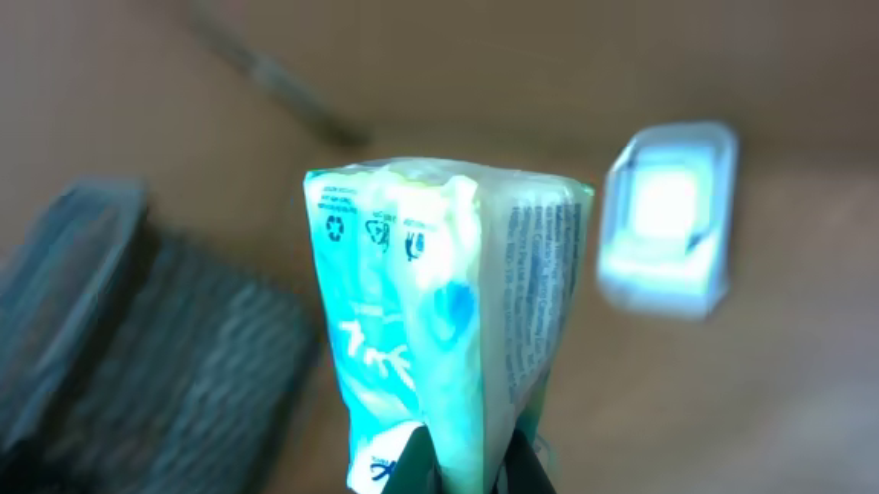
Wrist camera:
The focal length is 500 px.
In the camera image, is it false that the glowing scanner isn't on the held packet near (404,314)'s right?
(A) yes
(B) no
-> (A)
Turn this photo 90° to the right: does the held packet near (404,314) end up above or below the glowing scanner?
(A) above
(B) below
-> (A)
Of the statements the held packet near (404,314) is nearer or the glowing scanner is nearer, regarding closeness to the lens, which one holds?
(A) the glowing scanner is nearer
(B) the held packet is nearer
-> (B)
